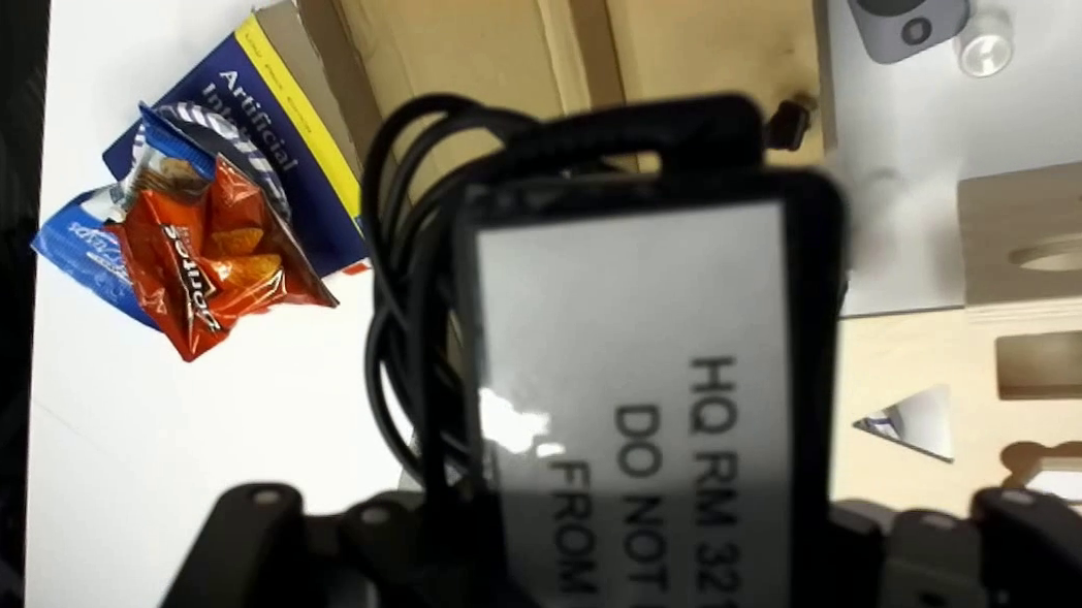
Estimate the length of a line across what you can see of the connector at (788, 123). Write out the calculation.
Actual span: about 3.2 cm
Edges: (775, 150), (804, 94)
Span in the image = sqrt((804 - 775)^2 + (150 - 94)^2) = 63 px
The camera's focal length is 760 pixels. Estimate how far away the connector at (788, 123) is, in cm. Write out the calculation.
Distance from the camera = focal length * actual span / span in the image = 760 * 3.2 / 63 = 38.6 cm
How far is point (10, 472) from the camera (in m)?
1.812
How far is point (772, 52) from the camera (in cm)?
40.1
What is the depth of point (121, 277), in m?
0.606
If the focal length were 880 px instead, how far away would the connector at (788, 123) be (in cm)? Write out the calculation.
Distance from the camera = focal length * actual span / span in the image = 880 * 3.2 / 63 = 44.7 cm
